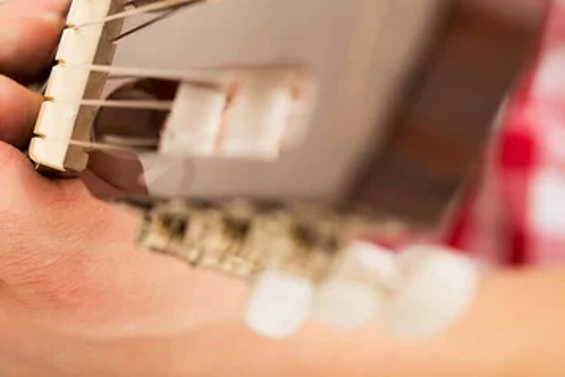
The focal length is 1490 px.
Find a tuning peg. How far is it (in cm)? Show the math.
Position in the image: (429, 292)
Edges: (393, 331), (462, 255)
Size in the image = sqrt((462 - 393)**2 + (331 - 255)**2) = 103 px
True size ~ 2.3 cm
Depth = focal length * true size / size in the image = 1490 * 2.3 / 103 = 33.3 cm
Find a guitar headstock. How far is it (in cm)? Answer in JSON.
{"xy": [314, 57], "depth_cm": 32.3}
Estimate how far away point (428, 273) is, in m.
0.333
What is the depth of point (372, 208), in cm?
31.6
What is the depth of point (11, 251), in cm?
38.3
